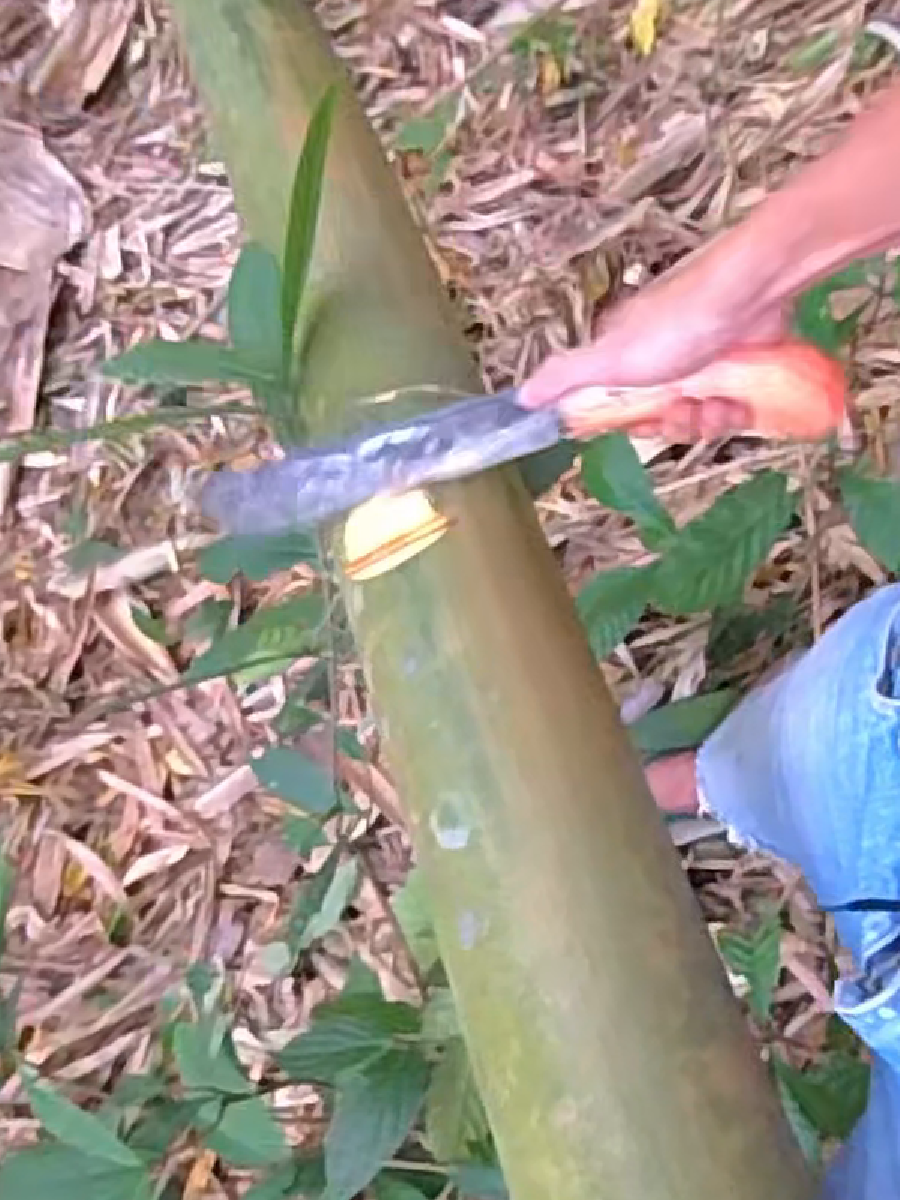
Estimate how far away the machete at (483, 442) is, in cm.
68.2
